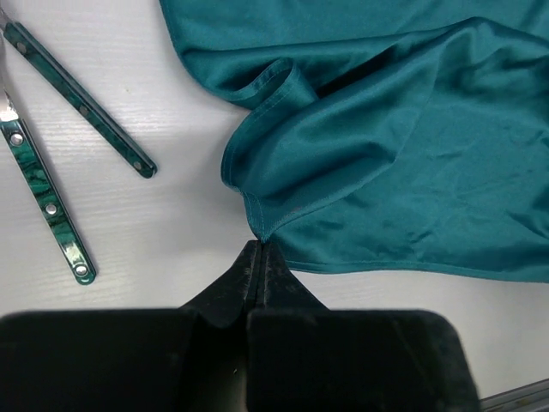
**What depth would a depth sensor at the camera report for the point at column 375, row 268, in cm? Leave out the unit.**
29.4

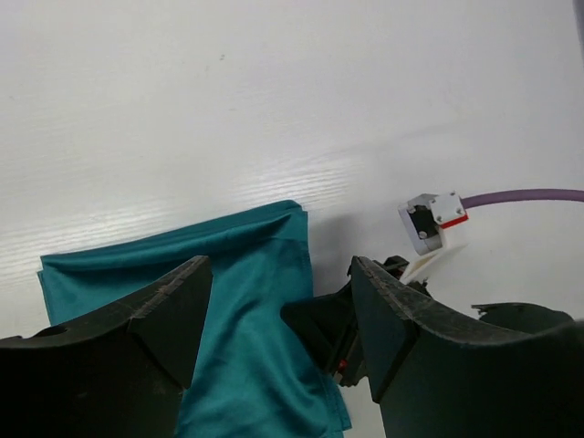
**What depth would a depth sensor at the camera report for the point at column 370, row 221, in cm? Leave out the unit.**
38.2

